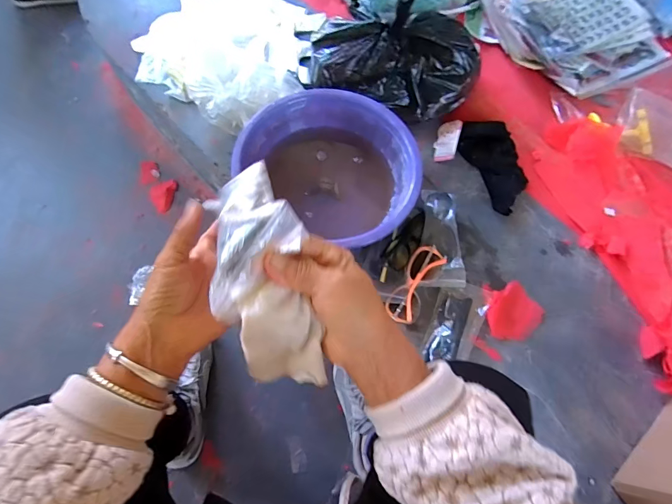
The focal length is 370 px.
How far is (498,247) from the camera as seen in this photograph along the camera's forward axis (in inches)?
26.34

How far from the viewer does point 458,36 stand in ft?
2.348

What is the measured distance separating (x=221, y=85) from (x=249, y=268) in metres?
0.515

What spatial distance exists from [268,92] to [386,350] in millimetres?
552

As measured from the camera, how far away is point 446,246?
630 millimetres

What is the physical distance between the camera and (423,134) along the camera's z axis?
2.515 ft

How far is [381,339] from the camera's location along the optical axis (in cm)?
26.7

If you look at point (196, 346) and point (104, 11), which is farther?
point (104, 11)

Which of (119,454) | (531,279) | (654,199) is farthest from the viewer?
(654,199)

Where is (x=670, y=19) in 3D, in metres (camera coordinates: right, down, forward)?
(0.771, -0.535, 0.892)

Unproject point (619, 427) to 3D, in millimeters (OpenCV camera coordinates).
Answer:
(428, 266, 565)

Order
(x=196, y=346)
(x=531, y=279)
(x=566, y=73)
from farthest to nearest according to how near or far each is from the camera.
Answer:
1. (x=566, y=73)
2. (x=531, y=279)
3. (x=196, y=346)

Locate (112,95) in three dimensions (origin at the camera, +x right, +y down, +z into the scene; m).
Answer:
(-0.604, -0.421, 1.011)

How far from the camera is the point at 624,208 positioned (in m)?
0.704

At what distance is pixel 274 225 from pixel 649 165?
2.677ft

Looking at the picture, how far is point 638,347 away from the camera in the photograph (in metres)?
0.606

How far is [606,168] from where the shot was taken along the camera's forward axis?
2.387ft

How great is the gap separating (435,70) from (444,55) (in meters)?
0.027

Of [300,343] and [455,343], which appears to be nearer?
[300,343]

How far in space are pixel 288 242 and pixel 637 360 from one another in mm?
635

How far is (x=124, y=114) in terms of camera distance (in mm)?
984

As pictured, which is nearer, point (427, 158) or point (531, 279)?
point (531, 279)

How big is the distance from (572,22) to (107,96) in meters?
1.154
